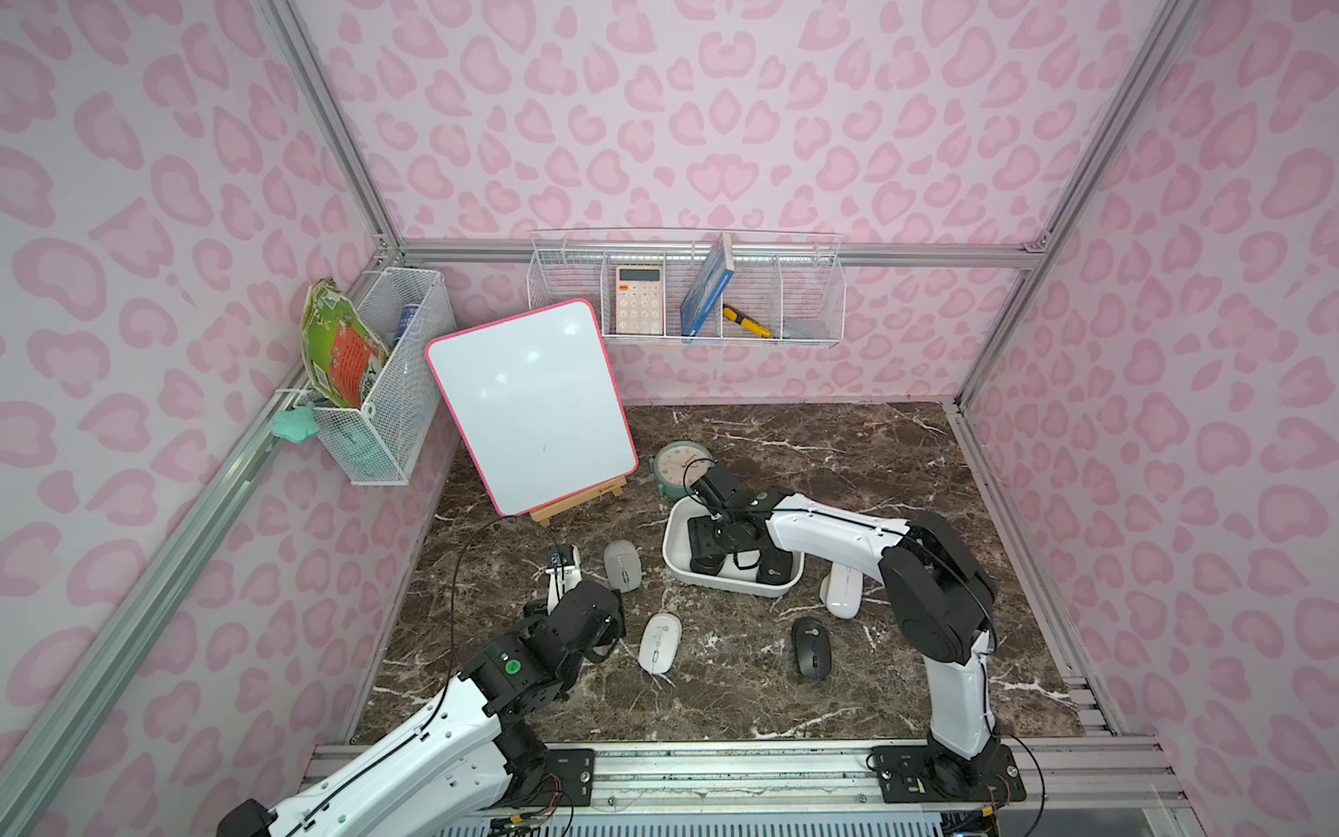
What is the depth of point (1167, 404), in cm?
76.0
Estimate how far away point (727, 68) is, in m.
0.78
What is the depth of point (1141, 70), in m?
0.75
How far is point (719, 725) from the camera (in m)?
0.80
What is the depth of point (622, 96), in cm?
80.0
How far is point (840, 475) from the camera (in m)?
1.10
